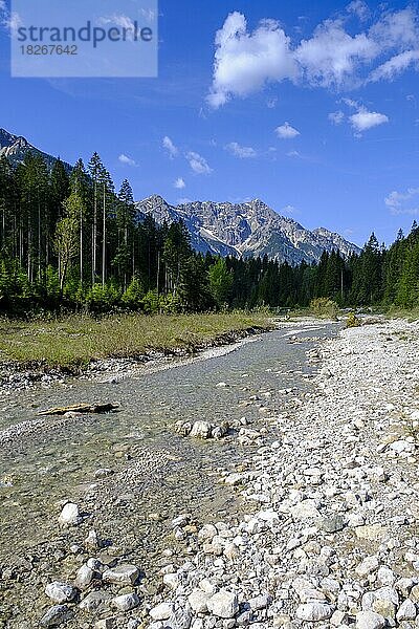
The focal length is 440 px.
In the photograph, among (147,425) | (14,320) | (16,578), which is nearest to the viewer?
(16,578)

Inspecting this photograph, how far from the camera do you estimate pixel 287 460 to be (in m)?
7.18

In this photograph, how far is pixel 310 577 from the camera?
407cm

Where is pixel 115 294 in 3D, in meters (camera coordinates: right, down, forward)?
(-10.58, -2.31, 50.06)

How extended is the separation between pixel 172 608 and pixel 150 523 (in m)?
1.72

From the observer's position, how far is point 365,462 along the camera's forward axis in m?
6.69

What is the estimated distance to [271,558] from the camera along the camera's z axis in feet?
14.5

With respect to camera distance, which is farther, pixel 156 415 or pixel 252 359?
pixel 252 359

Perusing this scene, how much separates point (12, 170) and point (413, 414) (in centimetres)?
6939

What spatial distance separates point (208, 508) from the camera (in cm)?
577

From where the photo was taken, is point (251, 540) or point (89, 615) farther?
point (251, 540)

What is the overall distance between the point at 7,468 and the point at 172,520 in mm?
3384

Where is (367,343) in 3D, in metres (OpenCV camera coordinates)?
(9.86, 1.80, 27.75)

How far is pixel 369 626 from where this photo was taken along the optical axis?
11.0 ft

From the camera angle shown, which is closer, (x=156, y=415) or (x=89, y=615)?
(x=89, y=615)

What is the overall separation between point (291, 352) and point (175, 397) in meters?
13.1

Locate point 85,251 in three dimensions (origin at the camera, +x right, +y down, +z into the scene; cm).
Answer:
(-1905, -972, 6806)

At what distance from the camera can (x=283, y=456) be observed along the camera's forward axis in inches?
292

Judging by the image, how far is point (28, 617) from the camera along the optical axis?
3807mm

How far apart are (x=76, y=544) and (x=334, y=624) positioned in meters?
2.89

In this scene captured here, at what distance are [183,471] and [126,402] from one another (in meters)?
5.55

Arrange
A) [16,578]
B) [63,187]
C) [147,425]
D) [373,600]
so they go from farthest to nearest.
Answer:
[63,187] > [147,425] > [16,578] > [373,600]

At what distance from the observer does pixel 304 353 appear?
79.1 ft
